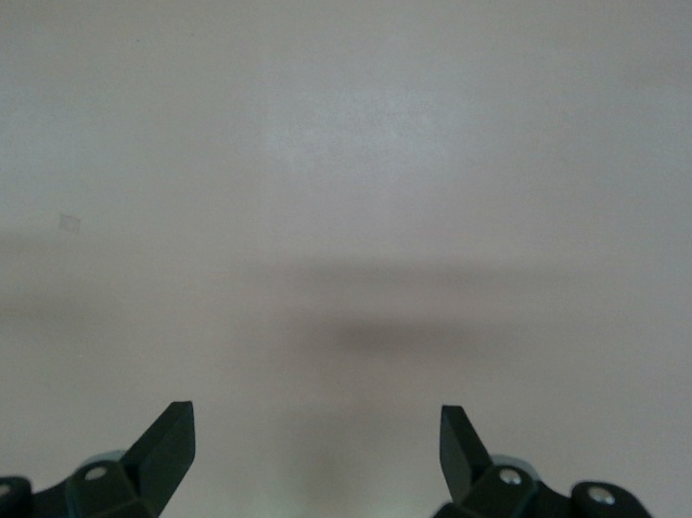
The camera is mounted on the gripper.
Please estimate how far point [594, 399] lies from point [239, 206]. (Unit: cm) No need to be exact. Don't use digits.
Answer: fifty-four centimetres
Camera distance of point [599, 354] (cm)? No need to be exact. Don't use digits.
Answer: fifty-four centimetres
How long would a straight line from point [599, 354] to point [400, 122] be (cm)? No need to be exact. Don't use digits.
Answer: forty centimetres
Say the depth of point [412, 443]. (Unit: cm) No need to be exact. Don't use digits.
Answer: fifty-nine centimetres
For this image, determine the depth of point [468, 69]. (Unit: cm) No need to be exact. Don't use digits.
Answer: fifty centimetres
